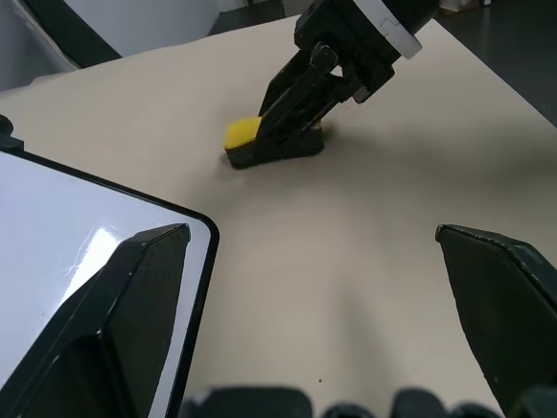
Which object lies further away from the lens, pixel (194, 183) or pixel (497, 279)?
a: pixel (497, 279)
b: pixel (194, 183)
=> b
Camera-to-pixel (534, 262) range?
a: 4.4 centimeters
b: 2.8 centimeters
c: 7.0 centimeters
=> c
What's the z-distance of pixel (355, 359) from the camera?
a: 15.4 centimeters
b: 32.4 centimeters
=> a
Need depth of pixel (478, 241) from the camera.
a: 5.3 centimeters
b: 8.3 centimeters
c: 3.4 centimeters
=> b
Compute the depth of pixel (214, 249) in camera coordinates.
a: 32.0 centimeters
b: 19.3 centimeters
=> b
